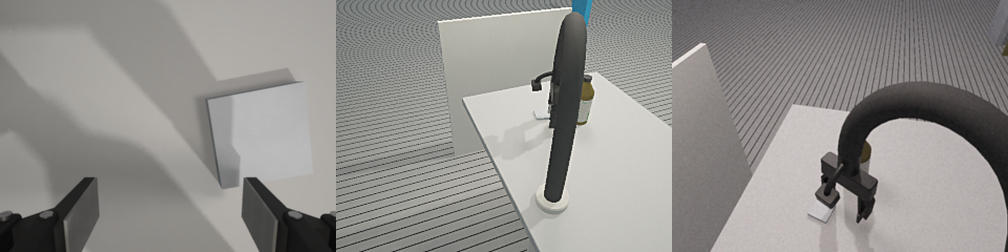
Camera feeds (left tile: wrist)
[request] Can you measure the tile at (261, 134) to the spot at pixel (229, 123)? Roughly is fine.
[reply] 2 centimetres
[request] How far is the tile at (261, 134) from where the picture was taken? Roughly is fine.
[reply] 14 centimetres
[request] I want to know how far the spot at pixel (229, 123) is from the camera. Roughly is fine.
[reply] 14 centimetres
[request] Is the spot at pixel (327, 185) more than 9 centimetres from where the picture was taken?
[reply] yes
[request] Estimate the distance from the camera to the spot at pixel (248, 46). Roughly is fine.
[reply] 14 centimetres
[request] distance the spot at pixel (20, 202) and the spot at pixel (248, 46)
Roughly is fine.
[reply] 16 centimetres
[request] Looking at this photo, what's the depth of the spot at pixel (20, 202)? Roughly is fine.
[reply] 16 centimetres
